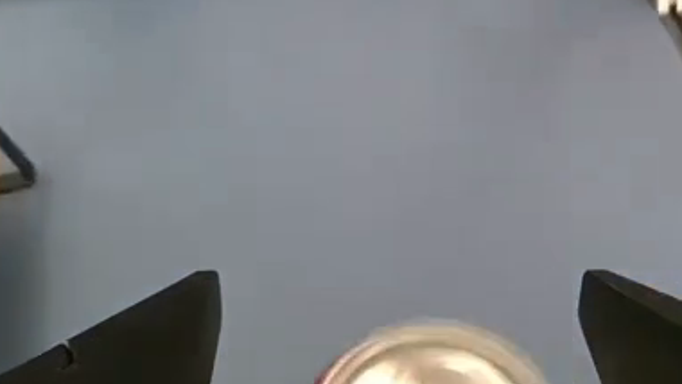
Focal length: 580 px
Which is farther from the spot the photo was taken from, the surface at x=47, y=305 or the surface at x=58, y=45? Tell me briefly.
=> The surface at x=58, y=45, by depth.
Which is further into the scene, the surface at x=641, y=246 or the surface at x=302, y=61? Tell me briefly.
=> Probably the surface at x=302, y=61.
For the log: distance between the surface at x=641, y=246 and the surface at x=426, y=246? Tell me briefly.
=> Roughly 0.101 metres in a straight line.
